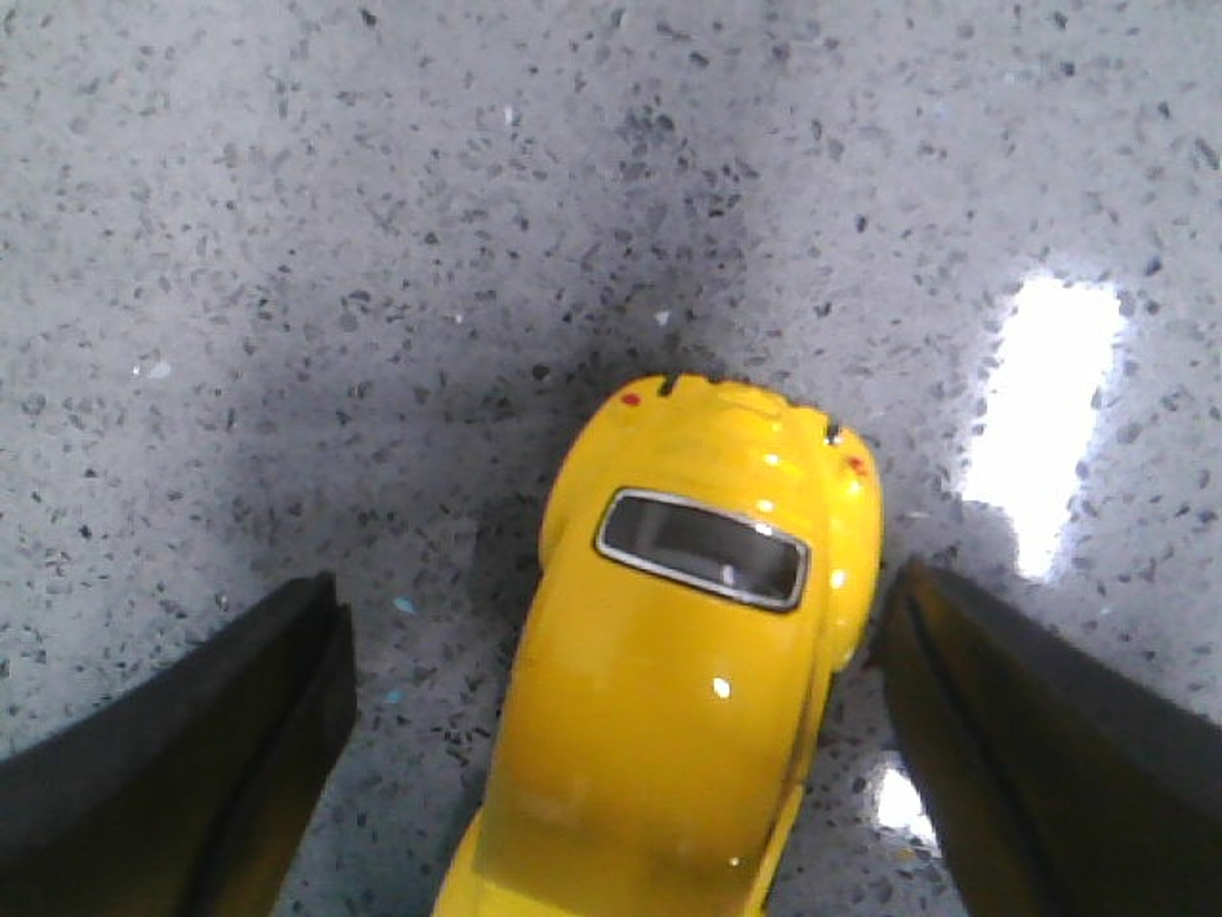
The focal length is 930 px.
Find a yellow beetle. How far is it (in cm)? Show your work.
Location: (711, 543)
Opposite edges: (524, 631), (822, 714)
Apparent span = √((822 - 524)² + (714 - 631)²) = 309 px
True span ≈ 3.9 cm
Distance from the camera = focal length × true span / apparent span = 930 × 3.9 / 309 = 11.7 cm
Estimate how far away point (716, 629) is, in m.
0.11
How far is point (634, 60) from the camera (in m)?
0.15
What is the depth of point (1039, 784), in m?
0.08
